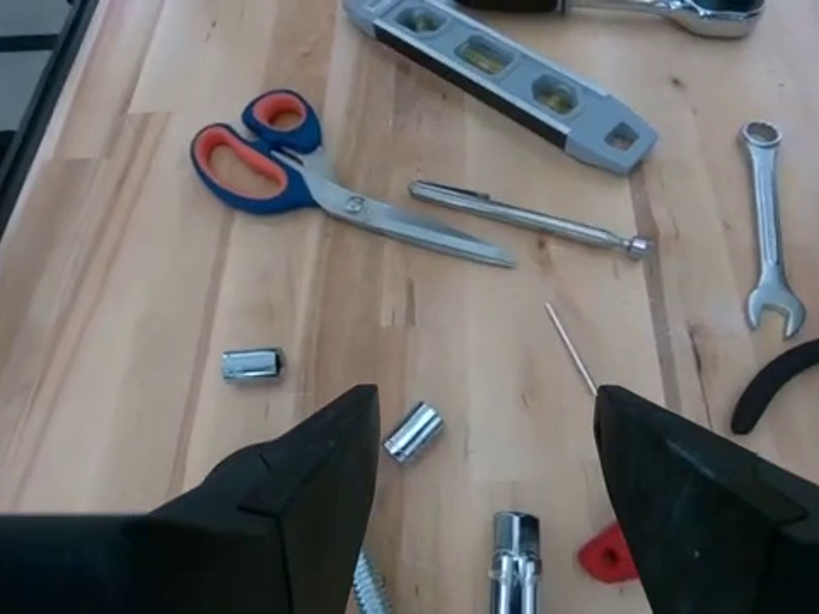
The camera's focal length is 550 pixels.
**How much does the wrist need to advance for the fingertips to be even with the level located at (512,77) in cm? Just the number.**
25.6

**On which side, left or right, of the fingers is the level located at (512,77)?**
right

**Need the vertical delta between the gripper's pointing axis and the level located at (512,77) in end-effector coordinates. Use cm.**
7.0 up

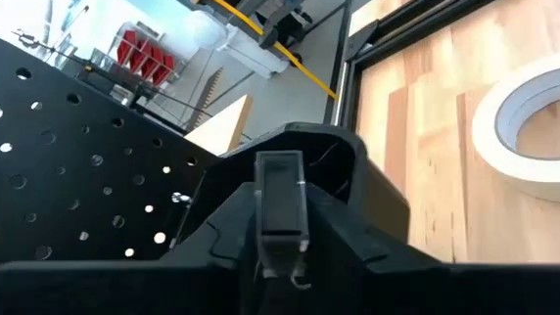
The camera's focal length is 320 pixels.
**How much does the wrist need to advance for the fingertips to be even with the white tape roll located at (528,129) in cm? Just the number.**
16.8

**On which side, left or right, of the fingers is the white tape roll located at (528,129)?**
right

